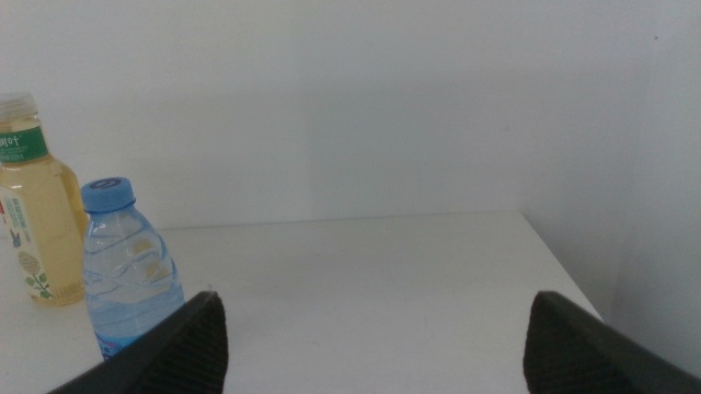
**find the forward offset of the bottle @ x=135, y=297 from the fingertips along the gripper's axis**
195 millimetres

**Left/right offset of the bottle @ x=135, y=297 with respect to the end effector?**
154 millimetres left

